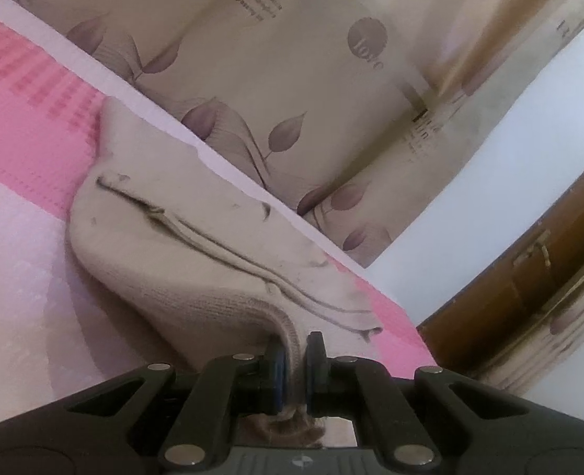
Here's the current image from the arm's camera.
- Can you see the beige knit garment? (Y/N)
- Y.
